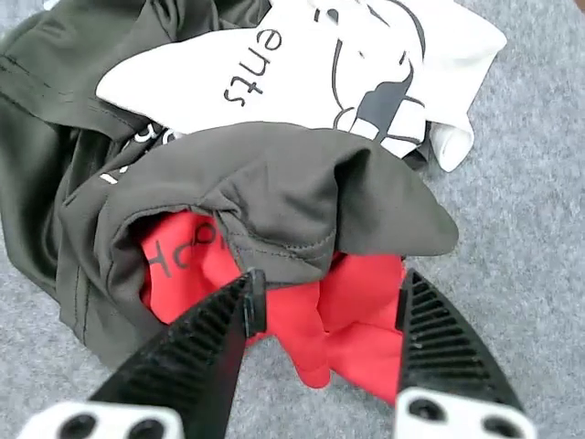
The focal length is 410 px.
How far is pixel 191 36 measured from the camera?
0.262 metres

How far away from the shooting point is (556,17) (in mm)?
276

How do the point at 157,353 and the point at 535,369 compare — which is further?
the point at 535,369

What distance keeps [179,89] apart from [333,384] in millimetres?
201

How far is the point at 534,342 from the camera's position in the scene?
0.880ft

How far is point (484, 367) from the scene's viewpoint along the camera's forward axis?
8.7cm

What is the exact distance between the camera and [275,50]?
248 mm

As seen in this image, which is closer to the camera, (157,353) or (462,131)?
(157,353)

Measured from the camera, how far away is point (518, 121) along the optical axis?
0.272 metres

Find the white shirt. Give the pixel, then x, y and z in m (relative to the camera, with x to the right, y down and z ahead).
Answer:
(311, 64), at (0.017, -0.091, 0.249)

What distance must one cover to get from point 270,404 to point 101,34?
24.8cm

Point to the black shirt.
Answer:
(275, 192)

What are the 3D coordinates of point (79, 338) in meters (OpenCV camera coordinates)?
(-0.118, 0.071, 0.243)

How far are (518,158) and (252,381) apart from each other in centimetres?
22.1

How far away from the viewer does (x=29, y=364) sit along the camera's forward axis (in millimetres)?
251

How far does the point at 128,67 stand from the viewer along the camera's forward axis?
9.52 inches

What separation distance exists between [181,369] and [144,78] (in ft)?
0.650

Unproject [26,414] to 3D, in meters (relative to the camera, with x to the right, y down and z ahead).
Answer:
(-0.153, 0.119, 0.248)
